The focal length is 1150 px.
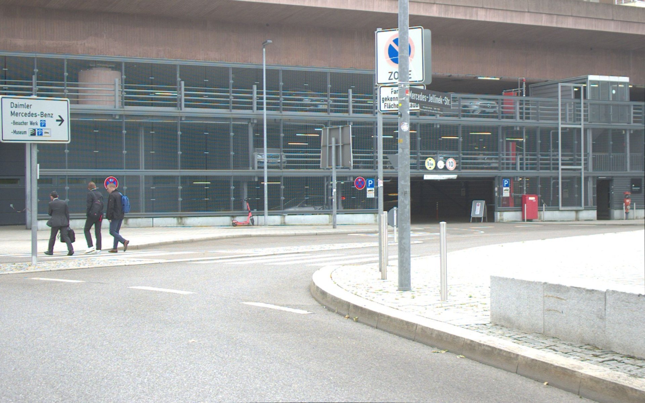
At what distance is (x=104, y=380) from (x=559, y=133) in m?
53.0

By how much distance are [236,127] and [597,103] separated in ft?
66.4

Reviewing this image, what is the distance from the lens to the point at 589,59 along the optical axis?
67716 millimetres

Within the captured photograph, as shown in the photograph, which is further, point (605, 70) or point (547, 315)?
point (605, 70)

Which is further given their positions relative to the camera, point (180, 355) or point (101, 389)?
point (180, 355)

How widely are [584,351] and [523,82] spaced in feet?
189

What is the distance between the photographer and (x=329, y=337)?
11828 mm

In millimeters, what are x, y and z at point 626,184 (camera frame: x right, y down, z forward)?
(16566, -670, 62245)

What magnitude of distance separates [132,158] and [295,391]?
40850 mm

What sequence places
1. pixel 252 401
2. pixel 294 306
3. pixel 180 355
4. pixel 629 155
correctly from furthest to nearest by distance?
pixel 629 155, pixel 294 306, pixel 180 355, pixel 252 401

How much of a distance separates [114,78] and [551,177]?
1008 inches

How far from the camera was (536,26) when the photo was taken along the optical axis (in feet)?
204

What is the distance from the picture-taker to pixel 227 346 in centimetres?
1103

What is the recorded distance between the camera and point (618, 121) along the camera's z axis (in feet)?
204

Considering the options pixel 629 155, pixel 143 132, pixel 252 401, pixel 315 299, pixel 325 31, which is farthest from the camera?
pixel 629 155

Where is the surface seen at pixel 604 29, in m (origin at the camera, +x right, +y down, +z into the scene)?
(15.56, -9.16, 63.00)

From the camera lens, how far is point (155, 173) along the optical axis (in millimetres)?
49276

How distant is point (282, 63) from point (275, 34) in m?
1.48

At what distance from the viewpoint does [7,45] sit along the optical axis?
5180 centimetres

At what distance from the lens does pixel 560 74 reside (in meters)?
66.7

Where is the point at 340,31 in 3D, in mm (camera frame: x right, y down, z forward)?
(1031, -8550, 59744)

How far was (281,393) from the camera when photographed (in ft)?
28.6

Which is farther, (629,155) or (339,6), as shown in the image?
(629,155)
